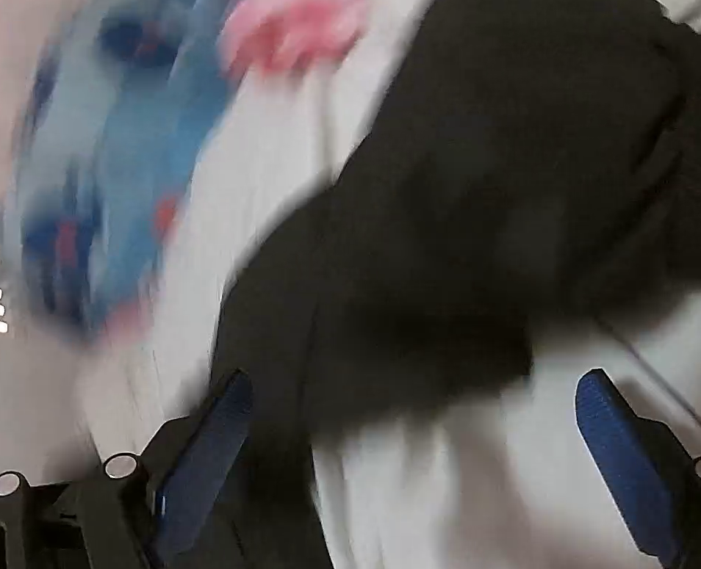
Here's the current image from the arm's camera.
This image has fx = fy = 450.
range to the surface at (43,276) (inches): 44
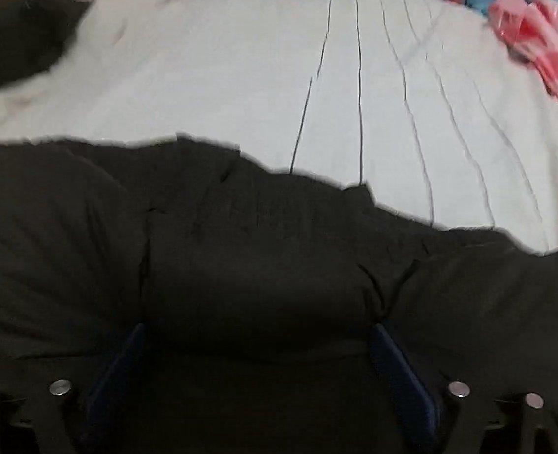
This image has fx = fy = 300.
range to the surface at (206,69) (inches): 17
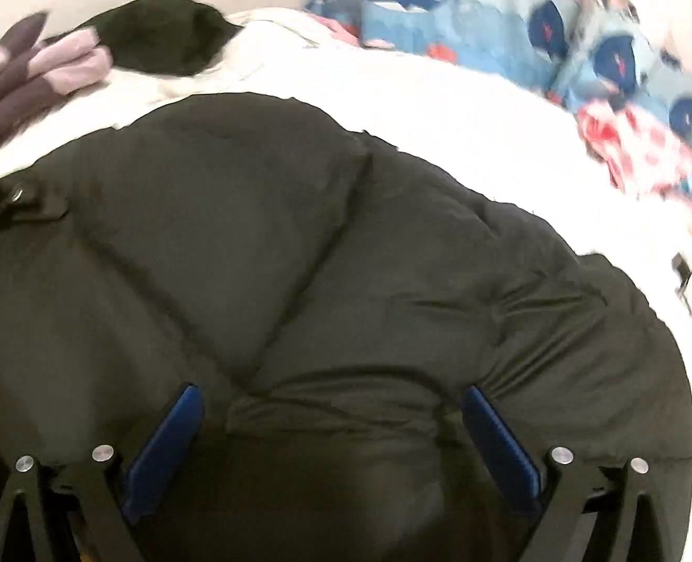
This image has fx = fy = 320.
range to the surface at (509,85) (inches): 28
